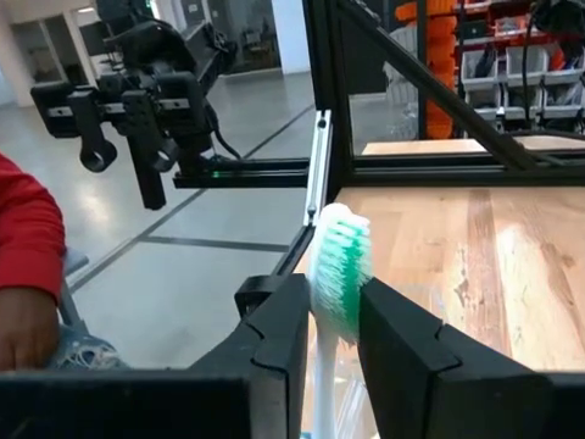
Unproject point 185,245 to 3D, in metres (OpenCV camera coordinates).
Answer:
(-0.588, 0.145, 2.177)

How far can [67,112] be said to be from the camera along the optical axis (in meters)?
0.437

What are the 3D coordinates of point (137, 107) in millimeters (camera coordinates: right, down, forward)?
(-164, -118, 415)

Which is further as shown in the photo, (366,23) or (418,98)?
(418,98)

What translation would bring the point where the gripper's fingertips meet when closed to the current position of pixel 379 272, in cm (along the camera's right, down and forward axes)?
(7.0, 2.9, 25.2)

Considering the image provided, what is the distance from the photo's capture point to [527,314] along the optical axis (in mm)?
290

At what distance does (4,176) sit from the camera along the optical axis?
556mm

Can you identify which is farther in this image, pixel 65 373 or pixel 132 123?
pixel 132 123

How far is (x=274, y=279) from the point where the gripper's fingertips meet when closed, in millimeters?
258

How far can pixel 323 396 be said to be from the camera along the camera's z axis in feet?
0.360

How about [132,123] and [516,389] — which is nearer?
[516,389]

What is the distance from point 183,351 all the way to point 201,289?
0.371m

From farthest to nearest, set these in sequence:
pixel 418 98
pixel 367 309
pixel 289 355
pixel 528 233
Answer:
pixel 418 98
pixel 528 233
pixel 367 309
pixel 289 355

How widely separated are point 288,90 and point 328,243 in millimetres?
5369

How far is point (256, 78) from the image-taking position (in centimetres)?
562.5

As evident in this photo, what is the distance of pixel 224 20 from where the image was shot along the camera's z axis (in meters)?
5.068

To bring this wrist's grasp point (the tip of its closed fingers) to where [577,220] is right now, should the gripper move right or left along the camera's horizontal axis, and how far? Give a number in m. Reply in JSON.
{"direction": "right", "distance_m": 0.269}

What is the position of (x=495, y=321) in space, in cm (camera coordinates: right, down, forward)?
(14.8, 7.4, 28.7)

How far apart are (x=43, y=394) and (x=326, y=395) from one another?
88mm

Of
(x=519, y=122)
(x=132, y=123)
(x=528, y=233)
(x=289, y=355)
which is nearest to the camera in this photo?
(x=289, y=355)

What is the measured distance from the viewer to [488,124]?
448 mm

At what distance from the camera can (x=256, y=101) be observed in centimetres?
499.3

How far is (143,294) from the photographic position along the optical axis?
1.813m

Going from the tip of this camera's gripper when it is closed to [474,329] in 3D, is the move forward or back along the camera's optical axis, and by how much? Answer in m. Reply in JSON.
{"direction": "forward", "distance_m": 0.174}

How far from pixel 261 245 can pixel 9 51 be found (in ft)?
16.171

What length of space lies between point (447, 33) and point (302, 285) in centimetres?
250.6

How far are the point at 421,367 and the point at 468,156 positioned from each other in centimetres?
49.9
